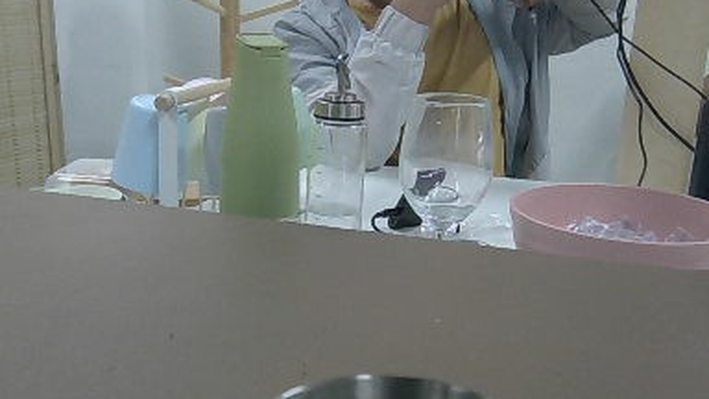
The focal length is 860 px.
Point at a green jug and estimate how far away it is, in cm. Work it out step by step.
Position in the image: (259, 150)
Edge pixels: (226, 124), (296, 126)
Span in the image = √((296 − 226)² + (126 − 124)²) = 70 px
Actual span ≈ 5.9 cm
Depth = focal length × actual span ÷ span in the image = 860 × 5.9 ÷ 70 = 72.5 cm
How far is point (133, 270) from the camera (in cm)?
55.1
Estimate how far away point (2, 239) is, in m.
0.603
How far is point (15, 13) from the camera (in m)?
1.867
